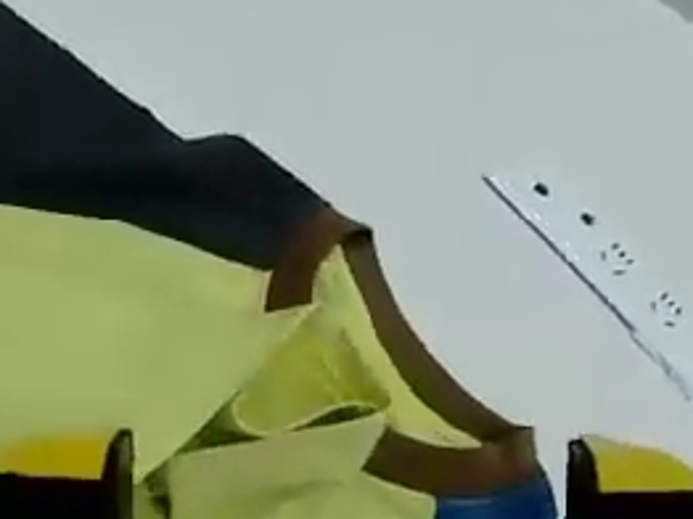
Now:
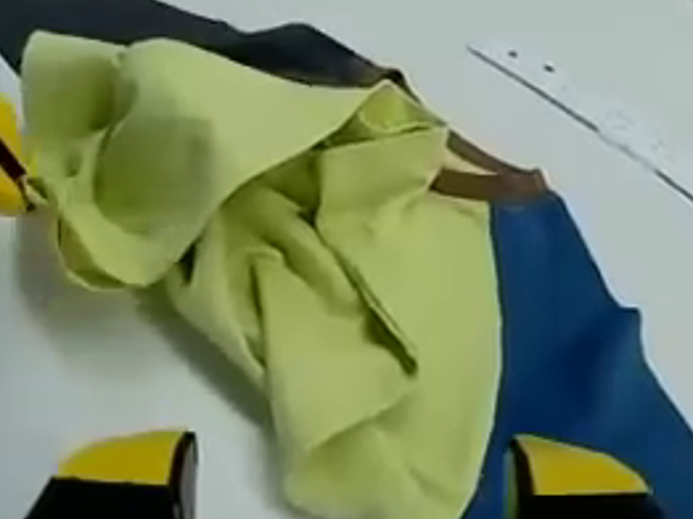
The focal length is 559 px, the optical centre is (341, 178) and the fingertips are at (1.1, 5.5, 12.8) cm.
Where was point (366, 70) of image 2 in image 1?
[314, 222]
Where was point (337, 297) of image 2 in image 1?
out of view
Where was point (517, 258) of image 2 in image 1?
out of view
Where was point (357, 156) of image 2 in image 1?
[227, 460]
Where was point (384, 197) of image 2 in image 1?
[270, 503]
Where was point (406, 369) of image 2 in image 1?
out of view
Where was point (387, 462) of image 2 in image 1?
out of view
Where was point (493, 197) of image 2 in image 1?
[446, 486]
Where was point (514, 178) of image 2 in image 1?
[488, 453]
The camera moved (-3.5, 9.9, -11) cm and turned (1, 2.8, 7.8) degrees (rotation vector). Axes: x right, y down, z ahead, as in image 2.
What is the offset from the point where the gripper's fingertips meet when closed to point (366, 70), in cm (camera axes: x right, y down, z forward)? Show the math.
Match in image 1: (314, 222)
Lens distortion: small
Without the rotation = (314, 222) rotated by (-1, -2.8, -7.8) degrees = (293, 237)
Shift in y = 237 - 70 = 167 px
Pixels from centre = 237 - 178 = 59 px
Depth = (focal length × move down - pixels from centre × move ahead) / shift = (559 × 9.9 - 59 × (-11)) / 167 = (5534.1 - (-649)) / 167 = 6183.1 / 167 = 37.0 cm
Right of the camera ≈ 1.7 cm
Down from the camera ≈ -7.3 cm
From the fingertips = (right, down, depth) - fingertips = (1.7, -7.3, 37.0) - (1.1, 5.5, 12.8) = (0.6, -12.8, 24.2) cm
If I closed now, would that point be between the fingertips? no
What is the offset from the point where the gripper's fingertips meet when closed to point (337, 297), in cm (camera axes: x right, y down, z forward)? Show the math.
Match in image 1: out of view, so can't triangulate
Estimated depth ≈ 22.2 cm
Right of the camera = (x - centre x) × depth / focal length = (337 - 341) × 22.2 / 559 = -0.2 cm
Down from the camera = (y - centre y) × depth / focal length = (297 - 178) × 22.2 / 559 = 4.7 cm
From the fingertips = (right, down, depth) - fingertips = (-0.2, 4.7, 22.2) - (1.1, 5.5, 12.8) = (-1.3, -0.8, 9.4) cm
If I closed now, would that point be between the fingertips? no
